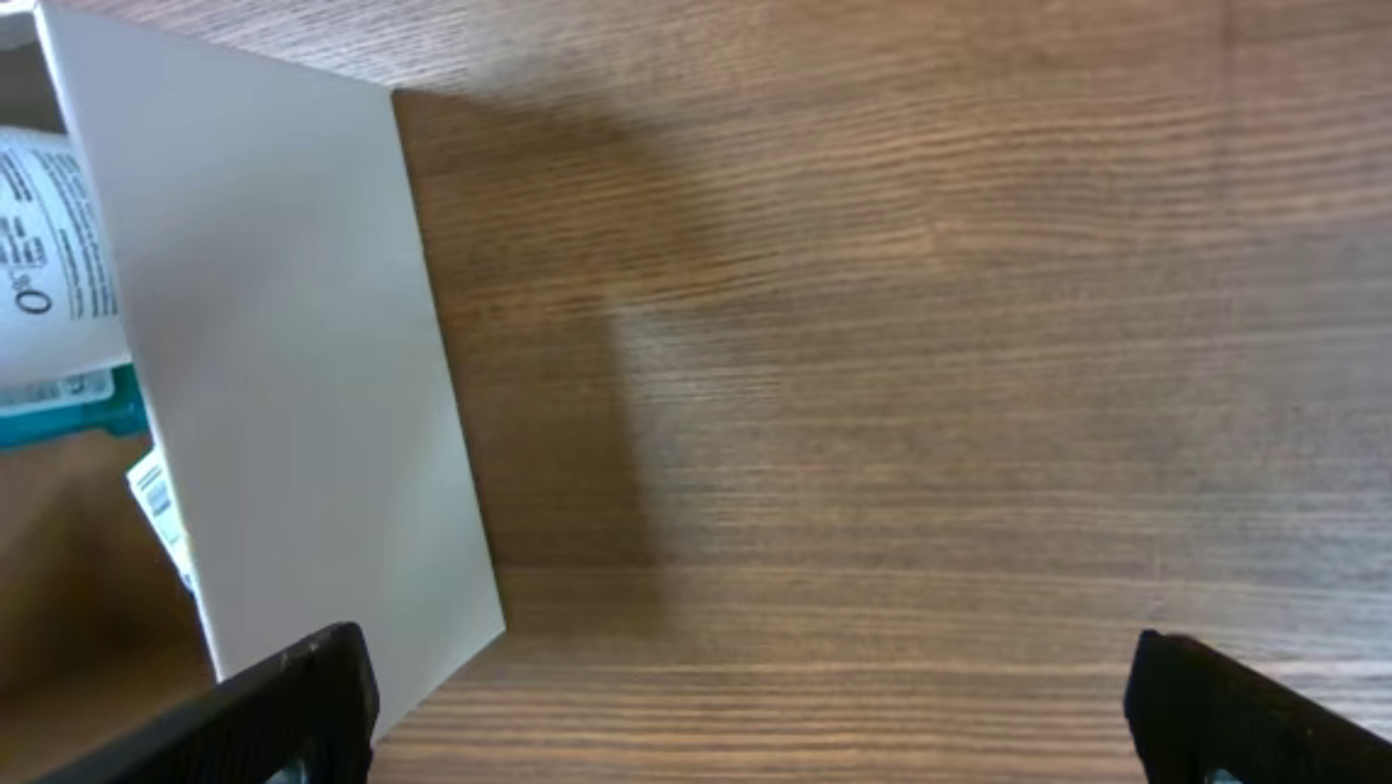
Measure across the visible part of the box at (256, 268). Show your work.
Actual size: about 18.1 cm
Edges: (166, 34), (422, 695)
Size in the image = sqrt((422 - 166)^2 + (695 - 34)^2) = 709 px
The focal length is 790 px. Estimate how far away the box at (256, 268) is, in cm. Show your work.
Depth = focal length * actual size / size in the image = 790 * 18.1 / 709 = 20.2 cm
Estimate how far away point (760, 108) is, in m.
0.225
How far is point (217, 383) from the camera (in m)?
0.177
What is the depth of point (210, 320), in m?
0.177
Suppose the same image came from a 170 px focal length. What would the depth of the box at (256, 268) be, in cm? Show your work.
Depth = focal length * actual size / size in the image = 170 * 18.1 / 709 = 4.3 cm
